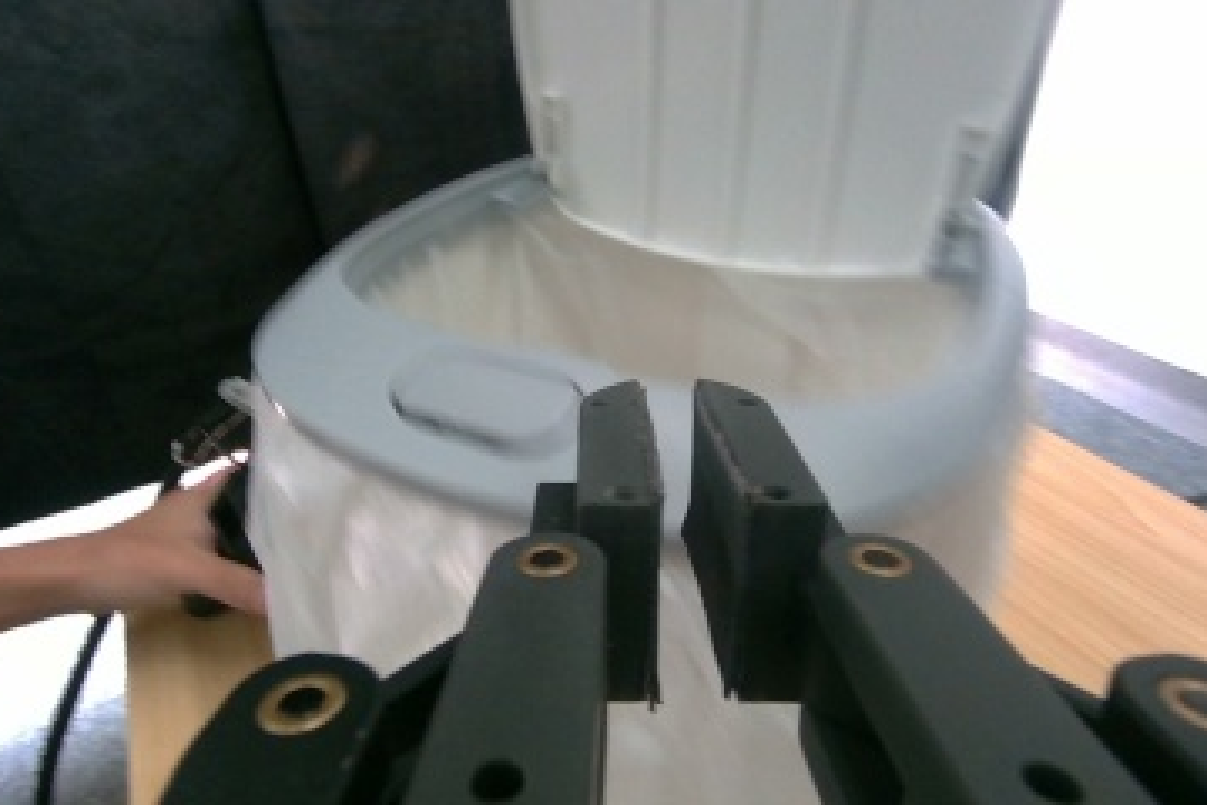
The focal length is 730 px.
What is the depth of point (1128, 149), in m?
1.507
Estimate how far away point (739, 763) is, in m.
0.127
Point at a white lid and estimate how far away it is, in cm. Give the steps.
Position in the image: (766, 135)
Edge pixels: (534, 137), (1004, 137)
Size in the image = 1004 − 534 = 470 px
Actual size ≈ 15.9 cm
Depth = focal length × actual size / size in the image = 730 × 15.9 / 470 = 24.7 cm
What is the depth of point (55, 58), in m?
0.884
